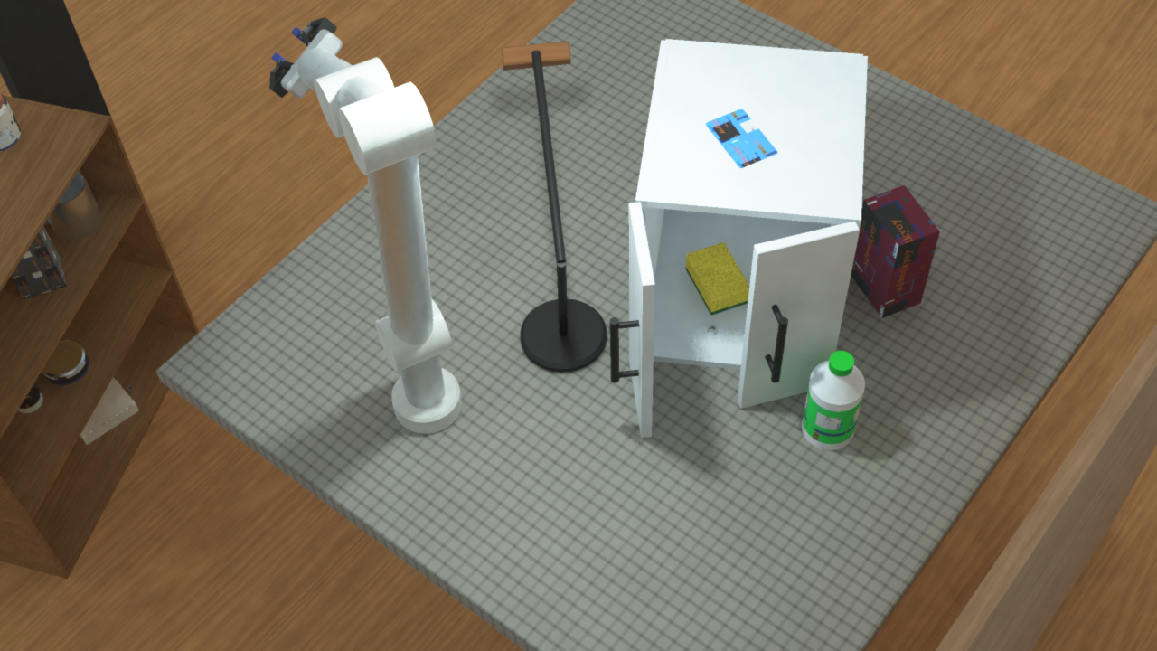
Need the farther of the spot at pixel x=65, y=26 and the box at x=894, y=250 from the camera.
Answer: The spot at pixel x=65, y=26.
I'd like the distance from the camera to the sponge at x=718, y=278. Round it.
Answer: 2.0 m.
How much distance separates the camera from the card at x=741, y=138? Round it.
Answer: 1.8 m.
Is it the bottle at x=833, y=402 or the spot at pixel x=324, y=522 that's farther from the camera?
Answer: The spot at pixel x=324, y=522.
Judging from the image, how far is the sponge at x=718, y=278 from the spot at pixel x=324, y=522? Round it.
Answer: 1.1 m.
